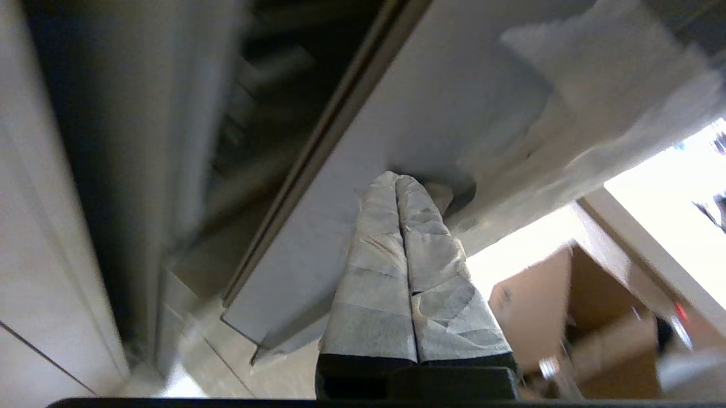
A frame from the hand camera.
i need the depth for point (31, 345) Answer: 0.326 m
